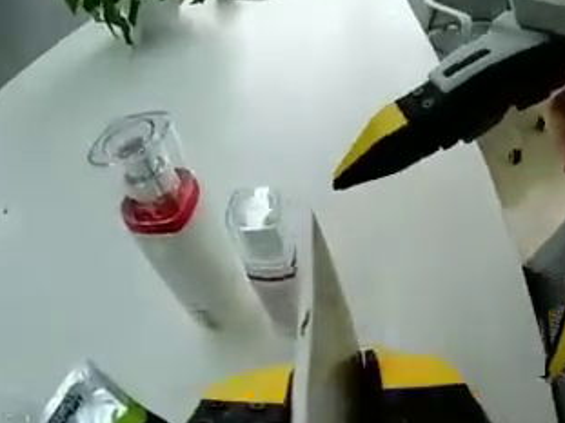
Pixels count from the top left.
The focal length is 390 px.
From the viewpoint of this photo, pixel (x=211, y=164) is 42.2 centimeters away.
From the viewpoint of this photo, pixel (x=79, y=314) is 30.5 centimeters away.
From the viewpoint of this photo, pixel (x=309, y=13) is 76.0 centimeters away.
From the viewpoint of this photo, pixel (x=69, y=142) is 53.2 centimeters away.
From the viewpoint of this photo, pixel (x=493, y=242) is 28.2 centimeters away.
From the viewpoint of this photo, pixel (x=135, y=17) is 76.6 centimeters away.
